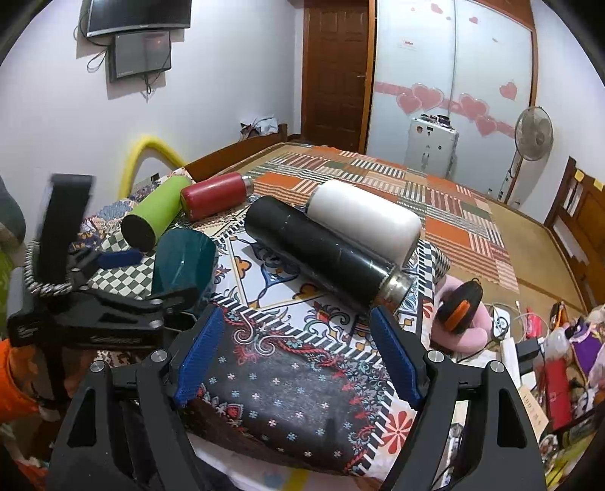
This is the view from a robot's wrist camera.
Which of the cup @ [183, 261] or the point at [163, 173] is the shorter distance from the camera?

cup @ [183, 261]

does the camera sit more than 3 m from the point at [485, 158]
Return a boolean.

False

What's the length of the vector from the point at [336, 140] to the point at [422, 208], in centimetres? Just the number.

214.0

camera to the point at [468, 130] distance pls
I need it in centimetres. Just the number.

137.2

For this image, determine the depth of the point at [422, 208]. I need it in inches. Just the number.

31.8

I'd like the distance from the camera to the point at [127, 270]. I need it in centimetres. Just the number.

27.1

